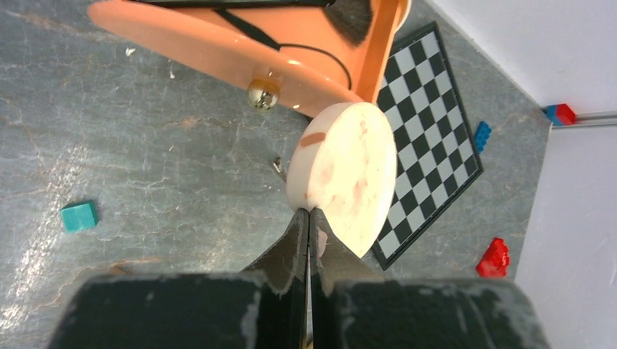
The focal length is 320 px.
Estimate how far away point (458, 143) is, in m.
0.600
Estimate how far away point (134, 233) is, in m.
0.358
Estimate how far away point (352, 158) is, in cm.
15.6
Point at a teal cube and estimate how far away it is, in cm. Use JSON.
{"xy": [80, 218], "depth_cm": 31.2}
